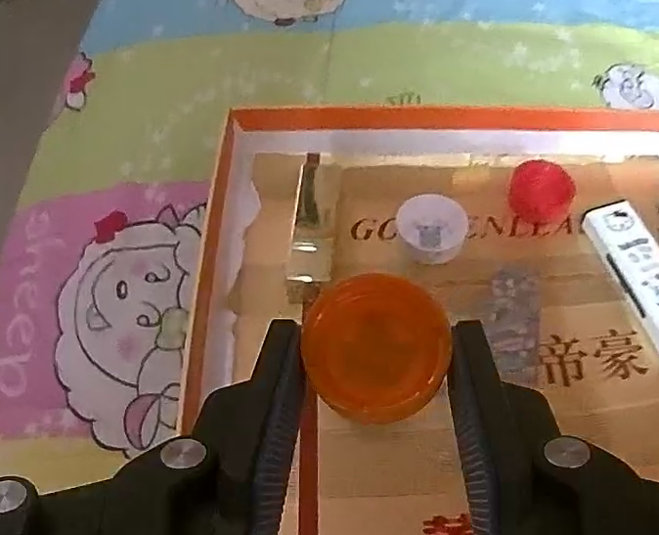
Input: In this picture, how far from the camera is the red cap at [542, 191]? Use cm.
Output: 26.1 centimetres
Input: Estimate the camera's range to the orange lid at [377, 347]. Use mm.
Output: 120 millimetres
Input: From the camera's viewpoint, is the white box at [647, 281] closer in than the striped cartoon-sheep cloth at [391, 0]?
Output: yes
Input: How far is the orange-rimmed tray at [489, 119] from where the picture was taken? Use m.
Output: 0.270 metres
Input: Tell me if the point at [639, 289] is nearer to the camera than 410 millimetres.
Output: yes
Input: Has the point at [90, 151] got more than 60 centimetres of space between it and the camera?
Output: no
